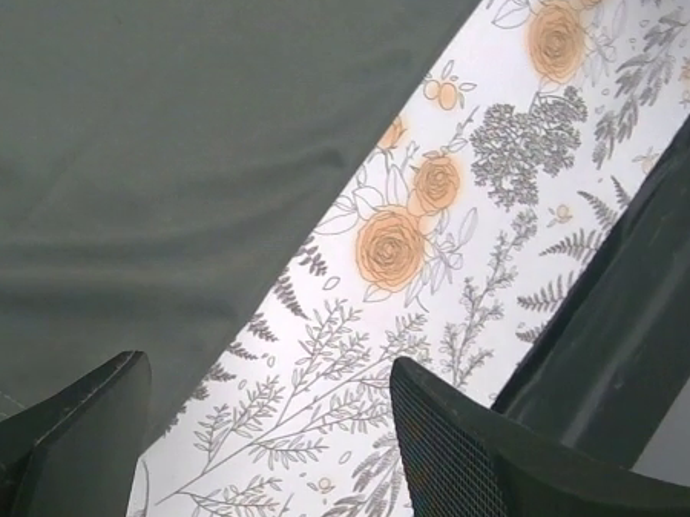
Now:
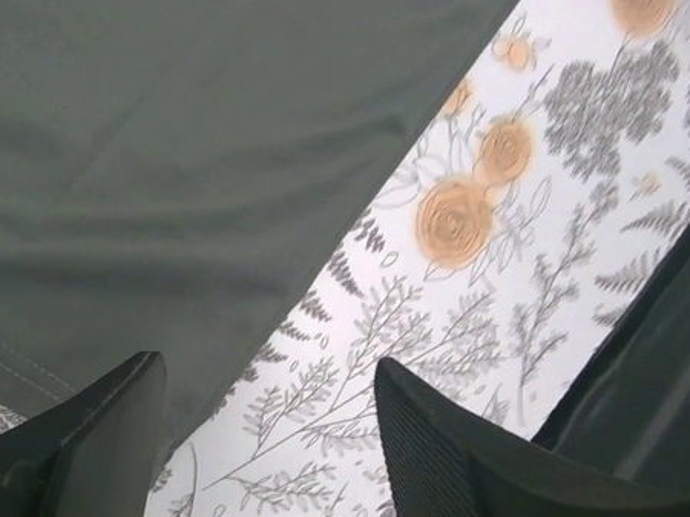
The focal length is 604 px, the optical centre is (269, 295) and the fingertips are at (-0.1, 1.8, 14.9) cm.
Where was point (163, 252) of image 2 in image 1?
[117, 277]
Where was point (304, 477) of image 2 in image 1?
[252, 490]
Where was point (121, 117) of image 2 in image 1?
[77, 148]
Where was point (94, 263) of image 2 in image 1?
[50, 288]
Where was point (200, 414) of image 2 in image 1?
[153, 432]
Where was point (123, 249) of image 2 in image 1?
[79, 274]
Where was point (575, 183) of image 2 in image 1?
[499, 212]
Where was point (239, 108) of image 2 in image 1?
[191, 141]
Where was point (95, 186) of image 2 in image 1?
[52, 214]
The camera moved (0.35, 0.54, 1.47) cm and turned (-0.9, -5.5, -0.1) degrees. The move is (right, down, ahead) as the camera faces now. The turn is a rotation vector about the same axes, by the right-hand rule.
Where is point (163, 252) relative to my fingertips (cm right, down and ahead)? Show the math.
Same point in image 1: (117, 277)
Lens distortion: small
With the camera's turn undone = (117, 277) rotated by (0.9, 5.5, 0.1) degrees = (177, 268)
Parallax in y = 268 − 252 = 16 px
Pixels from centre = 268 − 295 = -27 px
Depth = (focal length × move down − pixels from centre × move ahead) ÷ parallax = (604 × 0.54 − (-27) × 1.47) ÷ 16 = (326.16 − (-39.69)) ÷ 16 = 365.85 ÷ 16 = 22.9 cm
Right of the camera = (x − centre x) × depth ÷ focal length = (163 − 269) × 22.9 ÷ 604 = -4.0 cm
Down from the camera = (y − centre y) × depth ÷ focal length = (252 − 295) × 22.9 ÷ 604 = -1.6 cm
Offset = (right, down, depth) − fingertips = (-4.0, -1.6, 22.9) − (-0.1, 1.8, 14.9) = (-3.9, -3.4, 8.0) cm
Between the fingers? no
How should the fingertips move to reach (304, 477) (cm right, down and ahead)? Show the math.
Same point in image 1: (252, 490)
Lens distortion: small
With the camera's turn undone = (252, 490) rotated by (0.9, 5.5, 0.1) degrees = (310, 480)
Parallax in x = 310 − 304 = 6 px, too small to triangulate
Depth by eye ≈ 27.1 cm
Right of the camera = (x − centre x) × depth ÷ focal length = (304 − 269) × 27.1 ÷ 604 = 1.6 cm
Down from the camera = (y − centre y) × depth ÷ focal length = (477 − 295) × 27.1 ÷ 604 = 8.2 cm
Offset = (right, down, depth) − fingertips = (1.6, 8.2, 27.1) − (-0.1, 1.8, 14.9) = (1.7, 6.4, 12.2) cm
Between the fingers? no
